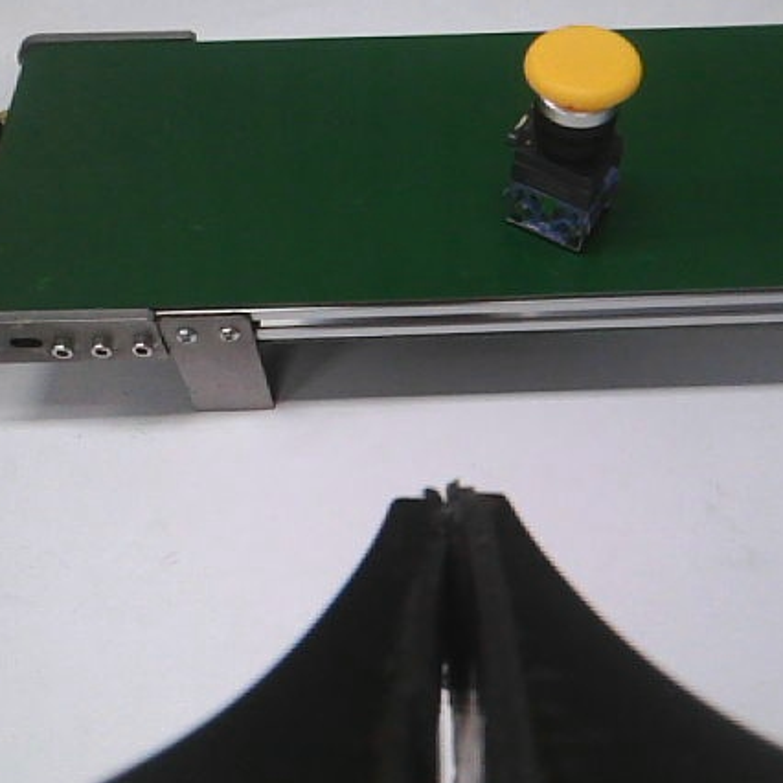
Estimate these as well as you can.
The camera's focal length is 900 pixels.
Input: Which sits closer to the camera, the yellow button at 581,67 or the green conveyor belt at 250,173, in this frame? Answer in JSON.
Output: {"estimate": "yellow button"}
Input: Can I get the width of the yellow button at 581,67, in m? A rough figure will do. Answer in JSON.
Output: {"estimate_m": 0.04}
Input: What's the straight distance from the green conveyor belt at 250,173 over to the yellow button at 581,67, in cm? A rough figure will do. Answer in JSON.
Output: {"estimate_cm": 14}
